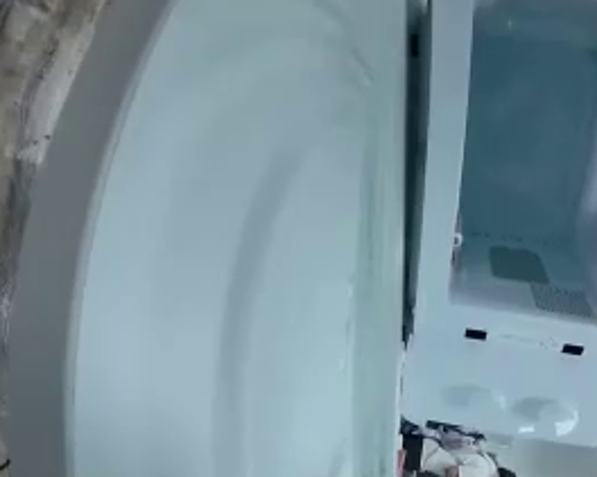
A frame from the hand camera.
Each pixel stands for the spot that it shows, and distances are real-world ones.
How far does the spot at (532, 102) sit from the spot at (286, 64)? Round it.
That's roughly 44 centimeters.
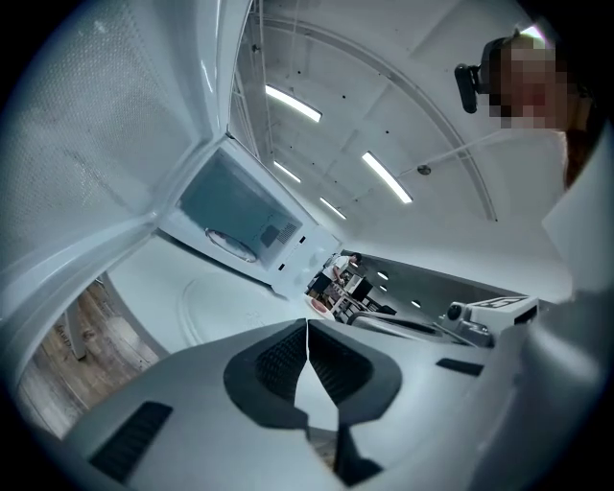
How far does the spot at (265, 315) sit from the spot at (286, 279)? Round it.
That's roughly 14 centimeters.
